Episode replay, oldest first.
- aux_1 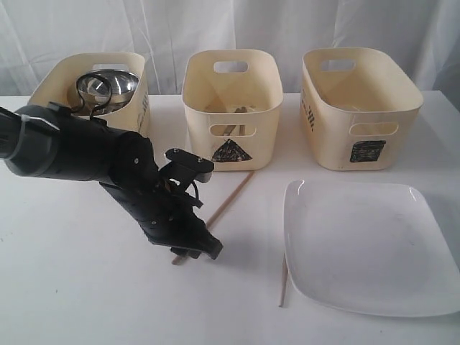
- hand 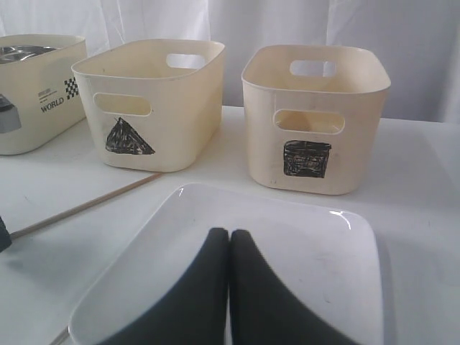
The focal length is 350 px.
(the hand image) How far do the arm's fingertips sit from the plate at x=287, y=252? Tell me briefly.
Around 259 millimetres, I'd say.
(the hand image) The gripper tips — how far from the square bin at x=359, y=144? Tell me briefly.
It measures 319 millimetres.
